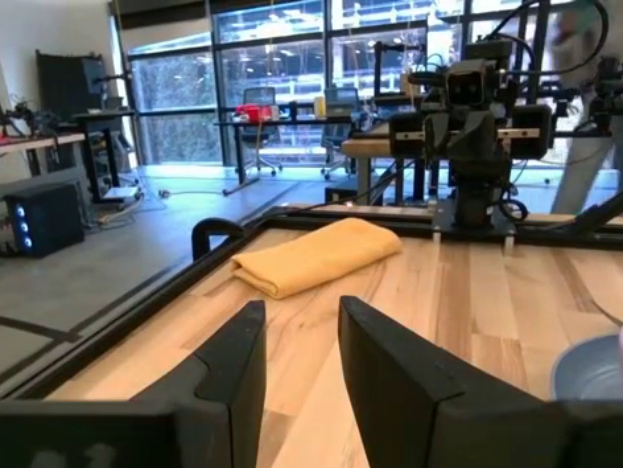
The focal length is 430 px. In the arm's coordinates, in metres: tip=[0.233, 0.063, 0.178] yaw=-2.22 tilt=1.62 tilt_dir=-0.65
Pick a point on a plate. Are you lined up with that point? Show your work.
Plate: pixel (586, 370)
Spot straight below the gripper: below the picture
Error right in the picture ≈ 0.251 m
Error up in the picture ≈ 0.203 m
Picture right, in the arm's axes = (cos(yaw), sin(yaw)) = (cos(-2.22), sin(-2.22)) = (-0.605, -0.797)
Picture up, in the arm's axes = (-sin(yaw), cos(yaw)) = (0.797, -0.605)
Move = error right × picture right + error up × picture up = 0.251 × (-0.605, -0.797) + 0.203 × (0.797, -0.605) = (0.010, -0.323) m
Goal = tip + move = (0.233, 0.063) + (0.010, -0.323) = (0.243, -0.260) m
Distance to move = √(0.010² + (-0.323)²) = 0.323 m
Lined up (within 0.02 m)? 0.323 ≥ 0.02, so no
